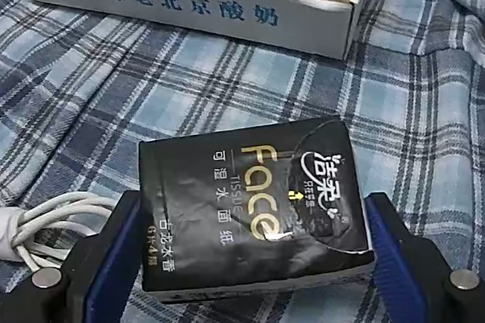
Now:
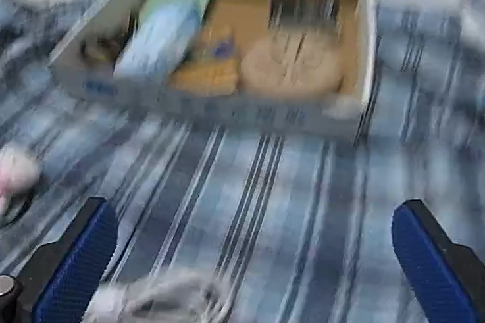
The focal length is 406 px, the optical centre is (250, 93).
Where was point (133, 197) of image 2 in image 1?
[69, 101]
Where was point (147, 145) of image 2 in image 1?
[99, 45]
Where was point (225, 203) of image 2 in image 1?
[172, 111]
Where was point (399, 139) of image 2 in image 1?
[406, 54]
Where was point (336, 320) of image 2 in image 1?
hidden
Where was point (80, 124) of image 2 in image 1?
[37, 26]
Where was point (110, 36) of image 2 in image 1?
out of view
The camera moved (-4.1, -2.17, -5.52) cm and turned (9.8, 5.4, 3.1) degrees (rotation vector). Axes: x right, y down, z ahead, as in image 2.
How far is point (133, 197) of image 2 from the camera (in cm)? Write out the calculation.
Match in image 1: (69, 101)
Lens distortion: too large to triangulate
Depth by eye ~ 24.5 cm
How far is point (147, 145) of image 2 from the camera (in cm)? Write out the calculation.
Match in image 1: (99, 45)
Lens distortion: too large to triangulate
Depth by eye ~ 27.8 cm
